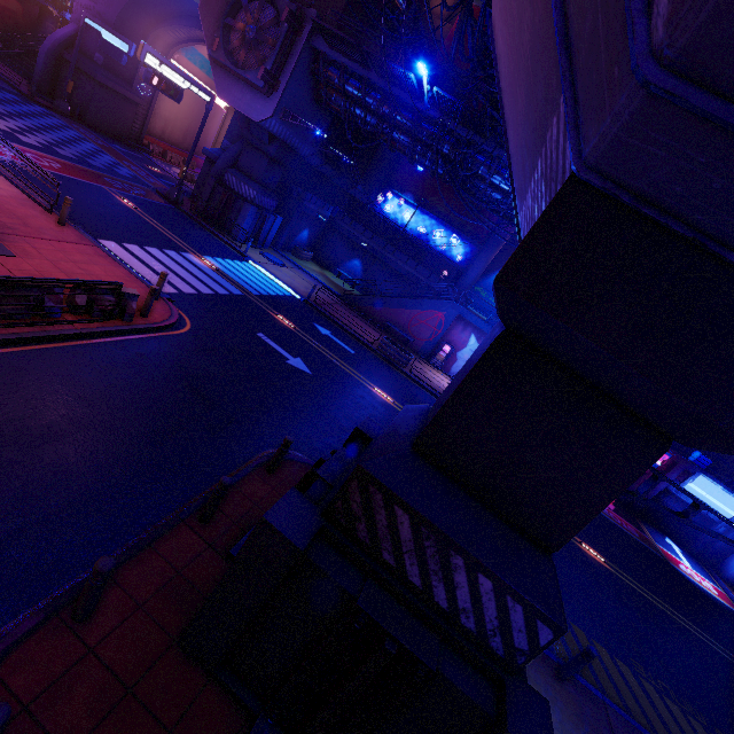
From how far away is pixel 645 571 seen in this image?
1742 cm

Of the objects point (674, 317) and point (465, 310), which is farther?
point (465, 310)

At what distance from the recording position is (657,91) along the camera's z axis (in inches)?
71.3

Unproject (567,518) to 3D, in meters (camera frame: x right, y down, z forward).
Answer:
(2.36, 1.79, 4.33)

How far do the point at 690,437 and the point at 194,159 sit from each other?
53866 millimetres

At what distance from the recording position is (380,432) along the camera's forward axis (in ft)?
25.2

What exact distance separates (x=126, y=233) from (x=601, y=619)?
78.6 ft

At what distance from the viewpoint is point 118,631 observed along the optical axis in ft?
16.1

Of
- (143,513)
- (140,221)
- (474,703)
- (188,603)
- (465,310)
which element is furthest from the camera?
(465,310)

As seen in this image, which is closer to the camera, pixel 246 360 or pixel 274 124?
pixel 246 360

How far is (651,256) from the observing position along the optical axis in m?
3.25

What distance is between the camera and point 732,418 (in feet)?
10.7

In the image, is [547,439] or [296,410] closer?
[547,439]

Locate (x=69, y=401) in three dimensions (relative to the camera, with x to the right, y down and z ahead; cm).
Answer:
(-622, 73, 767)

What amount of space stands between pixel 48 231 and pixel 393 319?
2039cm

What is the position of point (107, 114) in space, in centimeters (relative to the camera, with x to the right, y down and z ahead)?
(-2264, -2204, 3198)

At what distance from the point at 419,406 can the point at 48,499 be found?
632cm

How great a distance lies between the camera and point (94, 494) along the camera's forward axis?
21.0 feet

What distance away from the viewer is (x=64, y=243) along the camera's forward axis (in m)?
12.5

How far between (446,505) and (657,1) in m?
4.39

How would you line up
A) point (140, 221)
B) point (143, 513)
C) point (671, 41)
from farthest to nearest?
point (140, 221)
point (143, 513)
point (671, 41)

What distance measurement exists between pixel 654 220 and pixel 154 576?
7749mm

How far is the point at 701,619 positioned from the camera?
644 inches
